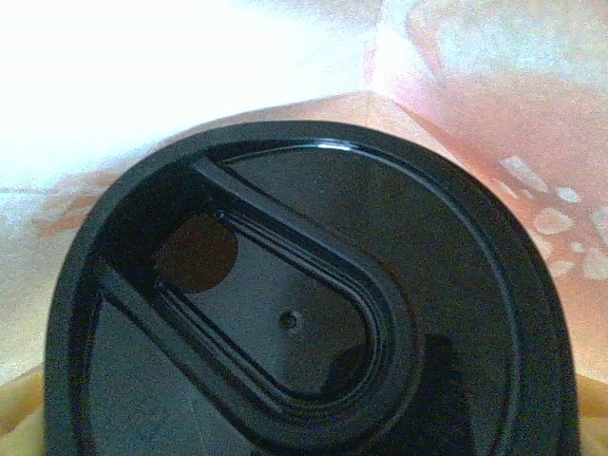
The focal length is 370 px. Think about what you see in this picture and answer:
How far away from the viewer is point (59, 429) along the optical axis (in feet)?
0.189

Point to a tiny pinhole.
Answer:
[290,321]
